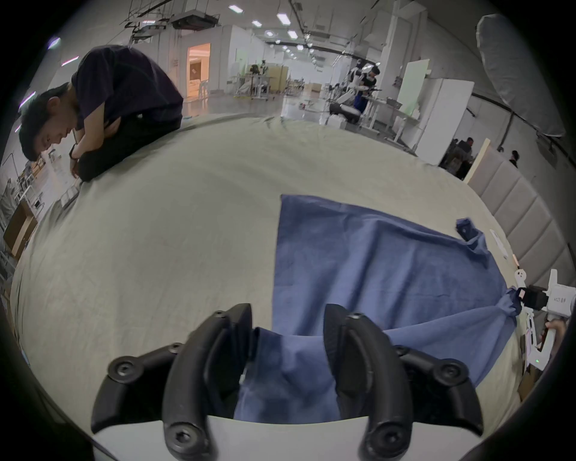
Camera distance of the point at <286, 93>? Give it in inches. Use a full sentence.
Relative to the camera, the point at <286, 93> sits at a depth of 188.1 in.
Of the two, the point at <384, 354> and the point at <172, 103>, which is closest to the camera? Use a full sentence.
The nearer to the camera, of the point at <384, 354> and the point at <172, 103>, is the point at <384, 354>.
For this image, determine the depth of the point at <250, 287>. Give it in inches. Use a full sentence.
The depth at the point at <250, 287> is 6.6 in.
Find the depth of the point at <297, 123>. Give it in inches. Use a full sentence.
The image puts the point at <297, 123> at a depth of 24.5 in.
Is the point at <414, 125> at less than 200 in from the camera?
yes
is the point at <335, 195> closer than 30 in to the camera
yes
